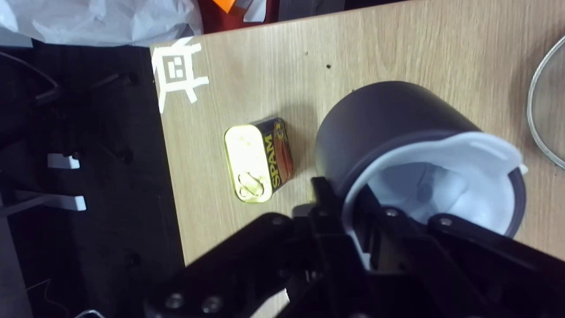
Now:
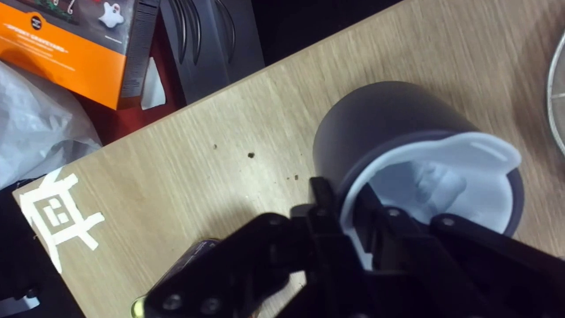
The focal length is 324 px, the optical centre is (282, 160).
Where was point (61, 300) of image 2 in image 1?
[98, 169]
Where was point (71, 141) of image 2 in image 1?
[185, 26]
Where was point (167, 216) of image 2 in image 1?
[254, 93]
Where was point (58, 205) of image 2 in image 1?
[179, 63]
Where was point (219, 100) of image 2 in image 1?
[322, 21]
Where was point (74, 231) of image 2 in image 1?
[183, 85]
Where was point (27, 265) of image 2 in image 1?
[80, 131]
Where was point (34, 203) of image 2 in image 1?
[163, 56]
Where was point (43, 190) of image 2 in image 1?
[173, 49]
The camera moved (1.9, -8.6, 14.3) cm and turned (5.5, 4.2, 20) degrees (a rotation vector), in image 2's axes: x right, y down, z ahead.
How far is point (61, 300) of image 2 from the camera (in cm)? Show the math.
Match in image 1: (98, 169)
Lens distortion: small
With the camera's turn undone = (98, 169) rotated by (-5.5, -4.2, -20) degrees = (83, 272)
Disparity in y = 272 - 300 = -28 px
Pixels from centre = 272 - 160 = 112 px
Depth = (focal length * move down - pixels from centre * move ahead) / disparity = (324 * (-8.6) - 112 * 14.3) / (-28) = (-2786.4 - 1601.6) / (-28) = -4388 / (-28) = 156.7 cm
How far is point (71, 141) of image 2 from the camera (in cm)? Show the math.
Match in image 1: (185, 26)
Lens distortion: small
With the camera's turn undone = (185, 26) rotated by (-5.5, -4.2, -20) degrees = (127, 102)
Disparity in x = 127 - 71 = 56 px
Pixels from centre = 127 - 282 = -155 px
Depth = (focal length * move right - pixels from centre * move ahead) / disparity = (324 * 1.9 - (-155) * 14.3) / 56 = (615.6 - (-2216.5)) / 56 = 2832.1 / 56 = 50.6 cm
